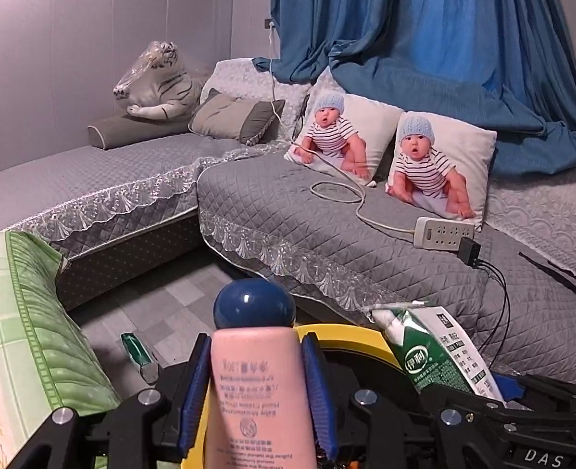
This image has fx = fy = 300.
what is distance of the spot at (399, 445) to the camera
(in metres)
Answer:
0.057 metres
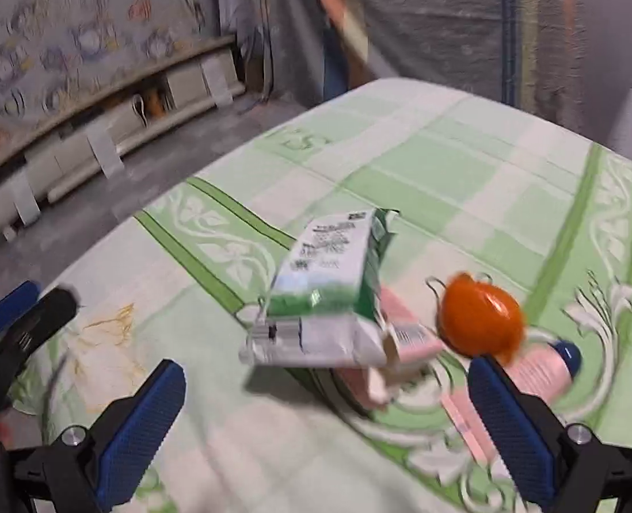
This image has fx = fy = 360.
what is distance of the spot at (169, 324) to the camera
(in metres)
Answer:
0.275 metres
